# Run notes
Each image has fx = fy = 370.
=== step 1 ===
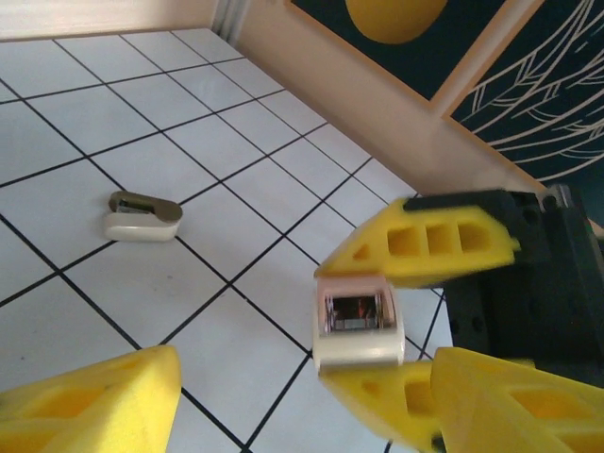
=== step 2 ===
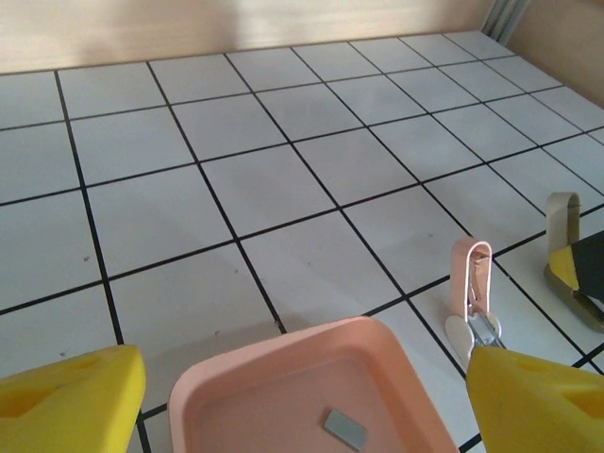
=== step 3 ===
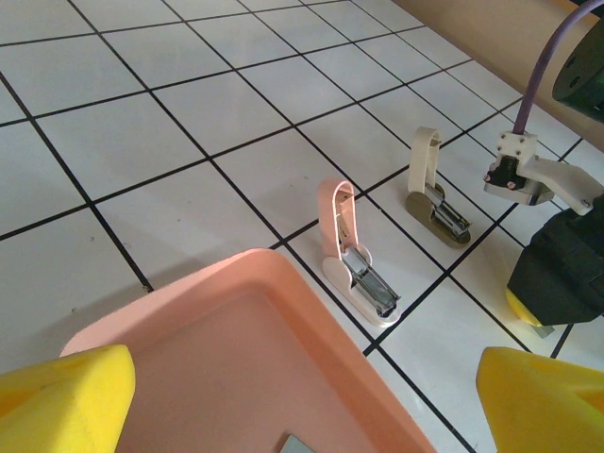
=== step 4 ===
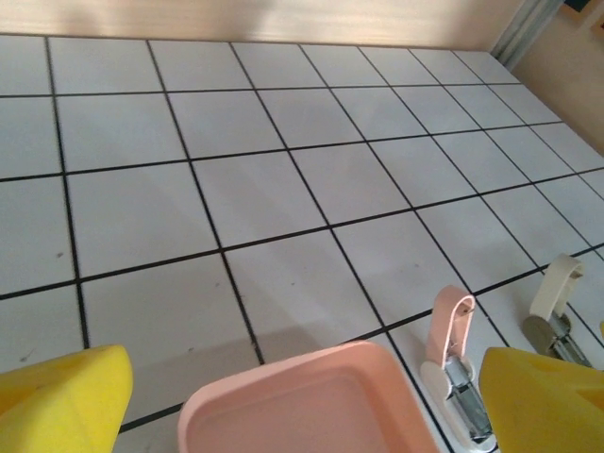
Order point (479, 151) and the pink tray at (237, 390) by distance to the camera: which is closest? pink tray at (237, 390)
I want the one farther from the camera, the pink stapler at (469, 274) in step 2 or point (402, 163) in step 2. point (402, 163) in step 2
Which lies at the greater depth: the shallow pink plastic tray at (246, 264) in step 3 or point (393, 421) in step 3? shallow pink plastic tray at (246, 264) in step 3
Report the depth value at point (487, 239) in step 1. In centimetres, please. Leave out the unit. 12.7
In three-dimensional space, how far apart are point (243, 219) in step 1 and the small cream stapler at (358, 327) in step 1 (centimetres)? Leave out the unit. 32.2
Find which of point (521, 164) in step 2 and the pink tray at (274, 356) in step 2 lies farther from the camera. point (521, 164) in step 2
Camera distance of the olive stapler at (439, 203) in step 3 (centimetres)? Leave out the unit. 32.8
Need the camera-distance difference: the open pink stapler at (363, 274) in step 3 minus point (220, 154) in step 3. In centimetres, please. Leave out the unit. -5.8
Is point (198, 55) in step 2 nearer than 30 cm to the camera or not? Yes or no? no
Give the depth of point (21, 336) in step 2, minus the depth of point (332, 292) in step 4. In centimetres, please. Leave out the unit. -6.5
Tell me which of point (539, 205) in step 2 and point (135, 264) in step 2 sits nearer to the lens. point (135, 264) in step 2
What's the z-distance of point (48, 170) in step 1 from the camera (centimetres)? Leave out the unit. 35.2
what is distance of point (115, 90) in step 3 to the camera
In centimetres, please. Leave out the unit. 33.8
